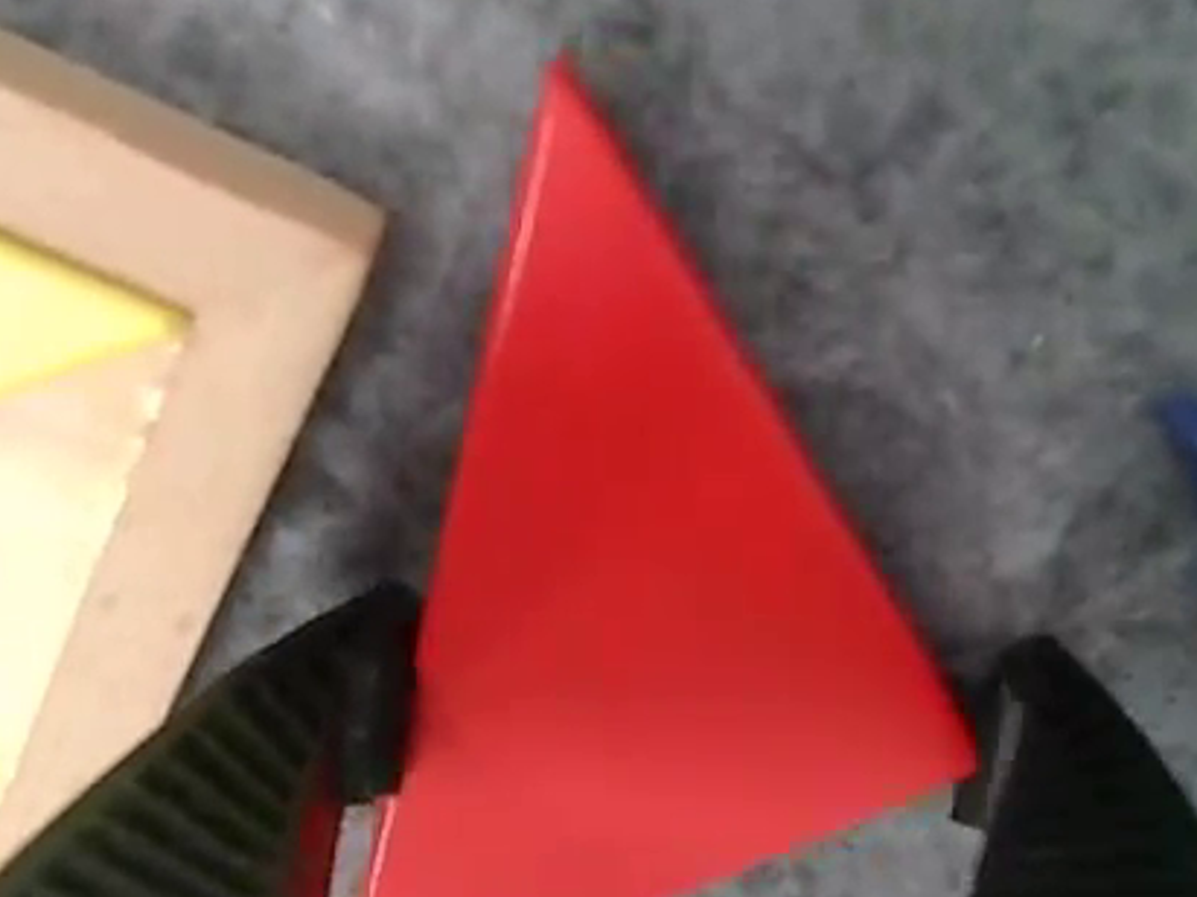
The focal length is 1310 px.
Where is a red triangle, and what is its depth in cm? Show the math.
Pixel: (680, 682)
Edge pixels: (440, 542), (921, 647)
Size in pixels = √((921 − 440)² + (647 − 542)²) = 492 px
Real size ≈ 4.0 cm
Depth = focal length × real size / size in pixels = 1310 × 4.0 / 492 = 10.7 cm
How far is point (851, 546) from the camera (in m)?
0.104
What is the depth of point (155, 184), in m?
0.089
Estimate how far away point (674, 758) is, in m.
0.113
